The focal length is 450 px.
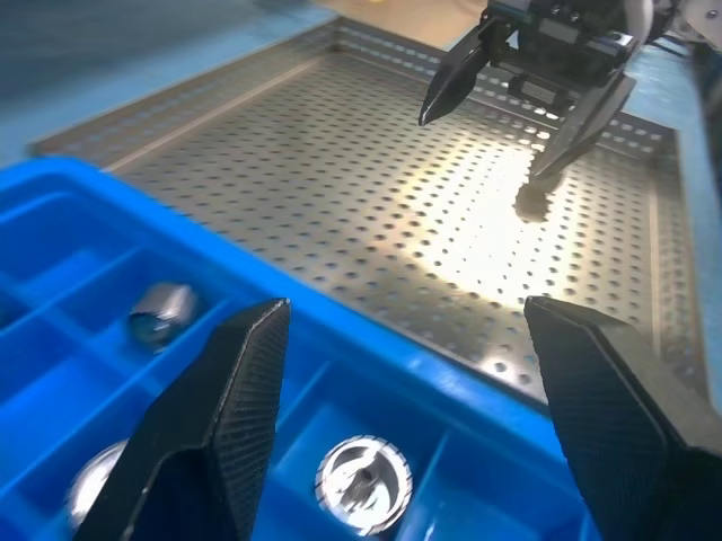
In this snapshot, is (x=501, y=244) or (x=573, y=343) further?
(x=501, y=244)

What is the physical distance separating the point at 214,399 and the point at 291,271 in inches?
8.59

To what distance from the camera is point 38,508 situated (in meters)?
0.151

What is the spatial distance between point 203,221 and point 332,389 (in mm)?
166

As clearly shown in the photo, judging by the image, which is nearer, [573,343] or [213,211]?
[573,343]

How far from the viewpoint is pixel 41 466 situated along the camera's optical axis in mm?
148

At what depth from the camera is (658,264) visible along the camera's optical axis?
12.95 inches

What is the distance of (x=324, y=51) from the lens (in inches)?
21.30

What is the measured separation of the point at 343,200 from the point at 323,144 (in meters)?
0.083

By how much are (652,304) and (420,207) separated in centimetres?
17.6

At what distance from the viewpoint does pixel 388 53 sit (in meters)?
0.537

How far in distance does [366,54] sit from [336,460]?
1.677 feet

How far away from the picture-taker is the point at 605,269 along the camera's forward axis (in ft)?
1.044

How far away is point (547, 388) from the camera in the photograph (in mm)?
91

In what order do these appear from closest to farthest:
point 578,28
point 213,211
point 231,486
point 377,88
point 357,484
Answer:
point 231,486 → point 357,484 → point 578,28 → point 213,211 → point 377,88

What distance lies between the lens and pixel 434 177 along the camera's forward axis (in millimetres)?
382

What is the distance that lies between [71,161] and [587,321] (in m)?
0.263

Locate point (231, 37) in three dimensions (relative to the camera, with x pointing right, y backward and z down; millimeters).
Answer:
(-158, -540, -293)

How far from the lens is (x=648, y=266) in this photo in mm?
327

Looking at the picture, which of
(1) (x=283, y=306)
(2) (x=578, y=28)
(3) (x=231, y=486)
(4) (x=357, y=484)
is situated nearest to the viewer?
(3) (x=231, y=486)

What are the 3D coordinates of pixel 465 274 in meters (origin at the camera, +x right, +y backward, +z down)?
(0.071, -0.300, 0.000)

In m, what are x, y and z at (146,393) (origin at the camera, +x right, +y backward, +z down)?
(-0.086, -0.177, 0.048)

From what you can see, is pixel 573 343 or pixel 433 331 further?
pixel 433 331
